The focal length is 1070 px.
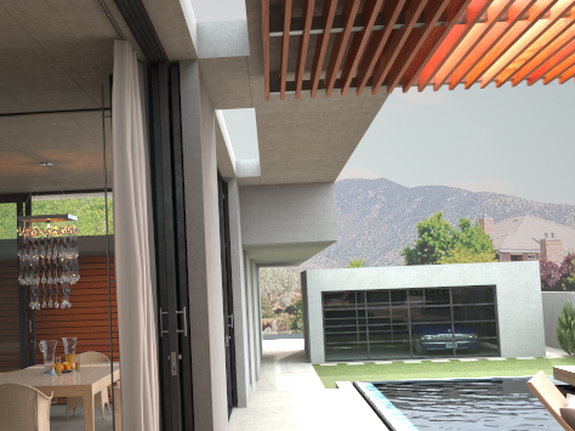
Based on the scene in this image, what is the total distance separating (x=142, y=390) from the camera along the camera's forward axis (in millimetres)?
6458

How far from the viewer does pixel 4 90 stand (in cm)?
796

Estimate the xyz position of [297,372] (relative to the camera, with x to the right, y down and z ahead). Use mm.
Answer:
(248, 4176, 29059)

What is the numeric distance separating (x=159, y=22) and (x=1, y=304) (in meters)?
10.8

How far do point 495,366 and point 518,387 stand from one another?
41.3 feet

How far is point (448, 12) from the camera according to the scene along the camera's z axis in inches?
233

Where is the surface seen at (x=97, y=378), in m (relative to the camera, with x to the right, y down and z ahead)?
(-2.04, 1.75, 11.46)

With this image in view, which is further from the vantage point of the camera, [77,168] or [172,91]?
[77,168]

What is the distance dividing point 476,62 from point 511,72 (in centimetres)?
58

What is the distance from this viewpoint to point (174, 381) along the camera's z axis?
6953 millimetres

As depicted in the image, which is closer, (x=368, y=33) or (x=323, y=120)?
(x=368, y=33)

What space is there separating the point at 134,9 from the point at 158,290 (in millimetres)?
2298

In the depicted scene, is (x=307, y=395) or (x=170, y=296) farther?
(x=307, y=395)

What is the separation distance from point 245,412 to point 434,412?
2.51 m

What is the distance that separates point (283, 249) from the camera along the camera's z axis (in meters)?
20.3

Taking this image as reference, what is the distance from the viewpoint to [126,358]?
6.37m

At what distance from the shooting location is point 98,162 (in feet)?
42.0

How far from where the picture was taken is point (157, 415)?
687 centimetres

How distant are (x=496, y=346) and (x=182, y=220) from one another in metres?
26.6

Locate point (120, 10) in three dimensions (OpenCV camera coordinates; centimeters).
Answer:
(-90, -112, 574)

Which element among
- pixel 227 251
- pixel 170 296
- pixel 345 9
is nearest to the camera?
pixel 345 9

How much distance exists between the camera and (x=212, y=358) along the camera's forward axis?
7433mm

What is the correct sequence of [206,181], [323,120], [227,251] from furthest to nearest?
[227,251], [323,120], [206,181]
